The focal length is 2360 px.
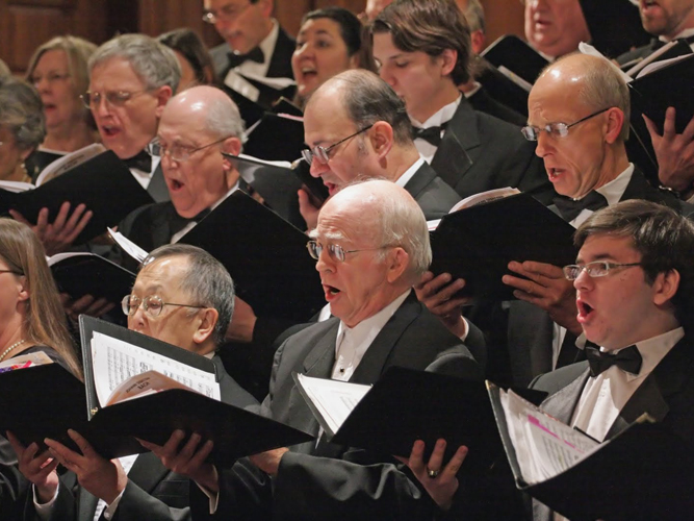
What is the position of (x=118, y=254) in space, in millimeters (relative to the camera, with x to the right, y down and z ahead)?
(-939, -23, 9668)

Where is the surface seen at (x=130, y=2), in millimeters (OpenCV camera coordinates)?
(-1481, -1762, 16135)

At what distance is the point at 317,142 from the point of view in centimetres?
787

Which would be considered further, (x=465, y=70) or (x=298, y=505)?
(x=465, y=70)

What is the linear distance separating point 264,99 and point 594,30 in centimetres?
251

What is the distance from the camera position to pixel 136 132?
10465 mm

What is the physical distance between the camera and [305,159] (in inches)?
323

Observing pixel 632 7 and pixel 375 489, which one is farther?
pixel 632 7

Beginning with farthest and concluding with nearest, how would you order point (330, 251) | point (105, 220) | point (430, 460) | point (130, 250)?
point (105, 220) → point (130, 250) → point (330, 251) → point (430, 460)

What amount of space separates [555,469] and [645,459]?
0.21 m

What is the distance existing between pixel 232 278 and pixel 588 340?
2.08 m

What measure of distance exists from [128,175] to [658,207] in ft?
11.0

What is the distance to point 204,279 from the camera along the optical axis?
7.49 m

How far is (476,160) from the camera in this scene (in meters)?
8.51

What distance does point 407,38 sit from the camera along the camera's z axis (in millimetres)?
8735

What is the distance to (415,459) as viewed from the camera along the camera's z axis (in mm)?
5489

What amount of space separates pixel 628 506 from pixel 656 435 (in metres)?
0.28

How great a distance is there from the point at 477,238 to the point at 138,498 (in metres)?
1.15

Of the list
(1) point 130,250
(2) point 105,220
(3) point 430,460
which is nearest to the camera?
(3) point 430,460

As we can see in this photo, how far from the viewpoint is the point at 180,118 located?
929 cm

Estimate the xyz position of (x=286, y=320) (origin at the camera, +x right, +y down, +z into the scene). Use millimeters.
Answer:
(-208, 207, 8148)

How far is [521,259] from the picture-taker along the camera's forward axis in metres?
6.46

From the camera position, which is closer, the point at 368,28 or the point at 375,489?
the point at 375,489
